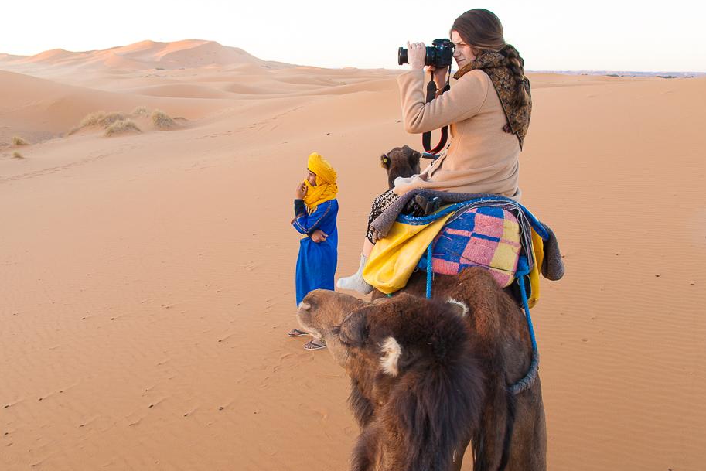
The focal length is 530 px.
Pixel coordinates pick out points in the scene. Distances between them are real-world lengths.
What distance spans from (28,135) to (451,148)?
30.4 metres

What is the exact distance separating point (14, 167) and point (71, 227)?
965 cm

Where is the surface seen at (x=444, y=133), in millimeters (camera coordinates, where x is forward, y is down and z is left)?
(3174, -609, -544)

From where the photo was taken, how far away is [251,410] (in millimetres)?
4826

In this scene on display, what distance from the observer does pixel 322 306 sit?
201 cm

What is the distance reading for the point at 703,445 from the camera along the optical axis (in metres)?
4.11

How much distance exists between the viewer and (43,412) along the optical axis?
4946mm

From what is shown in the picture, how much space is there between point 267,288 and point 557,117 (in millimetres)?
10454

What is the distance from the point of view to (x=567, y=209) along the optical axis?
30.2 ft

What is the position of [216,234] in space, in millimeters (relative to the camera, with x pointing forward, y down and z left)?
(9972, -14, 2566)

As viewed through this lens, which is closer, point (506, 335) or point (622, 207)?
point (506, 335)

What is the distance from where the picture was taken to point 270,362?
562 centimetres

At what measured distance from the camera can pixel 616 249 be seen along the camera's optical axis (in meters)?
7.69

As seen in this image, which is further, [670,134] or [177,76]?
[177,76]

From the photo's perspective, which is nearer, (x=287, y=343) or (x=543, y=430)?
(x=543, y=430)

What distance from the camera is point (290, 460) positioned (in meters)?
4.14

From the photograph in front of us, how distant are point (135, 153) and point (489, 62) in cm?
2057

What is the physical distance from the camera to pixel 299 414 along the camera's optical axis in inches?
185

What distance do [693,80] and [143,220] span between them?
16.3 metres

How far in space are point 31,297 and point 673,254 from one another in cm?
922

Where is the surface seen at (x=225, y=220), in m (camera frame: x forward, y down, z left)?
(10.73, -0.30, 2.59)

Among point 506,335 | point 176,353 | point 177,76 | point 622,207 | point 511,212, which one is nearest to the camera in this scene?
point 506,335

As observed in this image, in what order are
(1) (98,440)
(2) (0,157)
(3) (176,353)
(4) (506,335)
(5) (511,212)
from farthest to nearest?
(2) (0,157), (3) (176,353), (1) (98,440), (5) (511,212), (4) (506,335)
